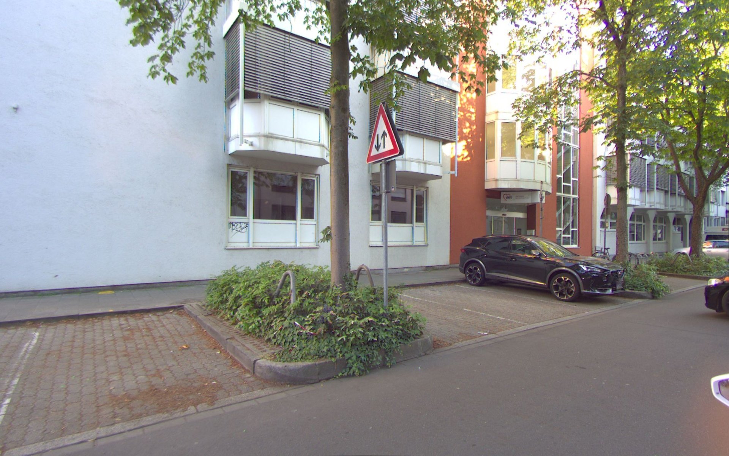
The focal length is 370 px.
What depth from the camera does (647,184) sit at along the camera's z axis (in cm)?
2568

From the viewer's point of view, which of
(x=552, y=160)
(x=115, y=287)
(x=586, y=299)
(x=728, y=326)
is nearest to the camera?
(x=728, y=326)

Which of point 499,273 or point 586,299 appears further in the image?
point 499,273

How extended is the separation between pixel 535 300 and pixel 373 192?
33.6 feet

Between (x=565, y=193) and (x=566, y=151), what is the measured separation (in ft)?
13.8

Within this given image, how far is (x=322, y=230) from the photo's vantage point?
508cm

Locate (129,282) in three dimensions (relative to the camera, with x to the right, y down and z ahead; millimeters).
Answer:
(-5413, 1136, 8503)

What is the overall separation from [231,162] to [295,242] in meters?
2.80

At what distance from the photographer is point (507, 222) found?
2052 centimetres

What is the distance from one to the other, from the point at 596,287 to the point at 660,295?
244 cm

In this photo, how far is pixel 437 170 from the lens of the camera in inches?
504

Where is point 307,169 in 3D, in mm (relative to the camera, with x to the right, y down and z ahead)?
(-1794, -1760, 11181)

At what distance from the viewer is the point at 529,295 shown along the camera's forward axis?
369 inches

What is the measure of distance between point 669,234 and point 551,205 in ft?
67.1

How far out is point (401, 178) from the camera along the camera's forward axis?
1346 cm

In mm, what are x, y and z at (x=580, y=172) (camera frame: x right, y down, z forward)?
(12834, -3377, 22459)

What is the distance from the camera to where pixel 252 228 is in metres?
10.3

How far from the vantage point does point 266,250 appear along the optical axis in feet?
34.3

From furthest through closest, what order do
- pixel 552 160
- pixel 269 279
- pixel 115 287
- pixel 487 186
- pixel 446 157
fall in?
pixel 552 160 → pixel 487 186 → pixel 446 157 → pixel 115 287 → pixel 269 279

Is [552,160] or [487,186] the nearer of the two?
[487,186]

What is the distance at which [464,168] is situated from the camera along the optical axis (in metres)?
15.9

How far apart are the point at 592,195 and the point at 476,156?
36.8ft

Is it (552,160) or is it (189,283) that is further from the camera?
(552,160)
